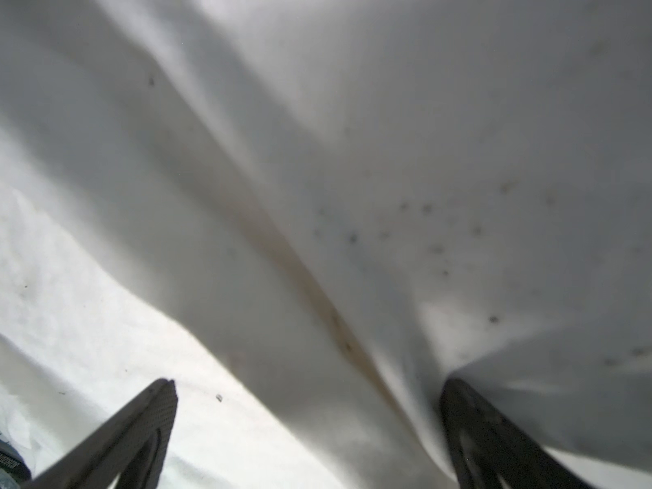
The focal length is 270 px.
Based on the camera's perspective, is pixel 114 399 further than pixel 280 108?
Yes

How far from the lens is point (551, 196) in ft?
0.243

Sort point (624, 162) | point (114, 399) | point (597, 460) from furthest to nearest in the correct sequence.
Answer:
point (114, 399)
point (597, 460)
point (624, 162)

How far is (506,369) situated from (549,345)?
0.014 m

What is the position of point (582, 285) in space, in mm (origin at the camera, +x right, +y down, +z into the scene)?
(70, 10, 79)

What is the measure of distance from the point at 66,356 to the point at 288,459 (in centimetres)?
16.5

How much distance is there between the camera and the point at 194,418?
158 millimetres

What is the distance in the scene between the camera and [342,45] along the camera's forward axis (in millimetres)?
74

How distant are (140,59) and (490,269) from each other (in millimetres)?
132

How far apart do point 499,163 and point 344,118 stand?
0.043 m

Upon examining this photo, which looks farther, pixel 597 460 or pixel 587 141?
pixel 597 460

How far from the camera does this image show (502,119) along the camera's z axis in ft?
0.233

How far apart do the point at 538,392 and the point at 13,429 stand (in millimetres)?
443

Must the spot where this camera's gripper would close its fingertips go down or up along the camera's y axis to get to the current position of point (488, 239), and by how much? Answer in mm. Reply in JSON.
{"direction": "up", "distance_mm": 50}

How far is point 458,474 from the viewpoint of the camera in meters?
0.090

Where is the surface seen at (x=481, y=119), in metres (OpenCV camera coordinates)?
(0.040, -0.030, 0.072)

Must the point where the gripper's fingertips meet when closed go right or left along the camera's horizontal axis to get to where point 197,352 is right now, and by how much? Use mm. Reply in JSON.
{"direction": "left", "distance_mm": 59}

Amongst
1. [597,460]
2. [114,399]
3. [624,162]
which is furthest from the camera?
[114,399]

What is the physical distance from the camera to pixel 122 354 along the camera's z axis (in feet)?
0.516

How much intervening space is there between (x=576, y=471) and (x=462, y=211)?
0.093 metres

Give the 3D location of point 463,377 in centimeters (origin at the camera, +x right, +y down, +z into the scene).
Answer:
(4.6, 4.3, 9.7)

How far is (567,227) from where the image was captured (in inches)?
2.98

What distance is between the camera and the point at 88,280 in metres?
0.142

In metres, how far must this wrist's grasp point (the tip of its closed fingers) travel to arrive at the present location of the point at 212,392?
0.078

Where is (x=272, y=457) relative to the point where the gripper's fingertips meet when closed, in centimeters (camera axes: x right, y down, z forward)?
(-2.3, 5.9, 5.3)

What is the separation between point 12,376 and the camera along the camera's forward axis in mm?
218

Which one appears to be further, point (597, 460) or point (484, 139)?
point (597, 460)
